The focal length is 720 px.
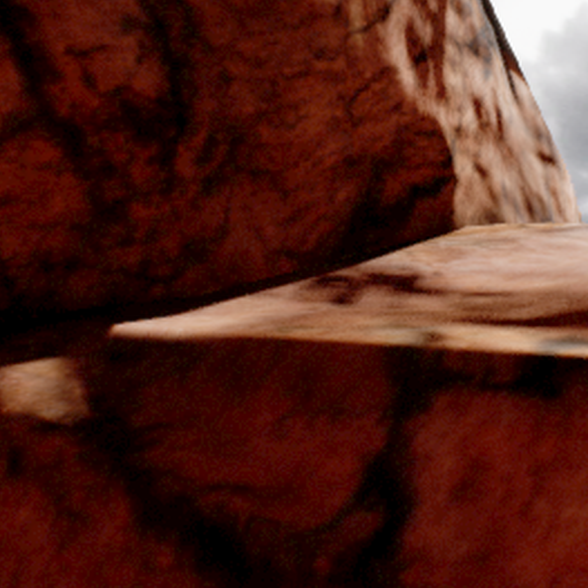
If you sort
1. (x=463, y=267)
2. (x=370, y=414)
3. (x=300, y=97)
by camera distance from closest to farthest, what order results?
1. (x=370, y=414)
2. (x=463, y=267)
3. (x=300, y=97)

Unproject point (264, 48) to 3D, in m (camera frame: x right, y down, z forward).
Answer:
(-0.25, -2.17, 6.16)

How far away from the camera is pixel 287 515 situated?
3.69 metres

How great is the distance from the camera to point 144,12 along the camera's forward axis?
556 centimetres

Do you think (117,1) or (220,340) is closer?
(220,340)

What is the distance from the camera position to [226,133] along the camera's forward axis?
6.24 metres

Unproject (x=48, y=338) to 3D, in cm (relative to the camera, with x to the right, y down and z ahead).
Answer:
(-169, 25, 573)

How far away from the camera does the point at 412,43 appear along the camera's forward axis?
7.14 metres

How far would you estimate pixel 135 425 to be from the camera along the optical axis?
14.8ft

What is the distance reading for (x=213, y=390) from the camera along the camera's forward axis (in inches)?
182

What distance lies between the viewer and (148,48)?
5687 mm

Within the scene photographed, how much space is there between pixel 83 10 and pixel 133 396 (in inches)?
111

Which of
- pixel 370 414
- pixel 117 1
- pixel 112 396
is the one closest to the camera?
pixel 370 414

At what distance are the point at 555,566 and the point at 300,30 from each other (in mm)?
4911

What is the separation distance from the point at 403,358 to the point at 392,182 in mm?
3417

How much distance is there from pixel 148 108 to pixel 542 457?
4146 millimetres

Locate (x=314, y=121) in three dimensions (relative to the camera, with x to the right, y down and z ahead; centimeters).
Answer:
(20, -162, 660)

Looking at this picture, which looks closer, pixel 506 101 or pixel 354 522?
pixel 354 522

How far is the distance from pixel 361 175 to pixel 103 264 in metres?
2.40

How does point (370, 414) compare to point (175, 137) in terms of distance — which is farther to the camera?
point (175, 137)

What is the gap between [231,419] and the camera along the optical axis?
14.5 ft

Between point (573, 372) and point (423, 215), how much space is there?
398cm

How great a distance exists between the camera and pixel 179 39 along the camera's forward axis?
577cm
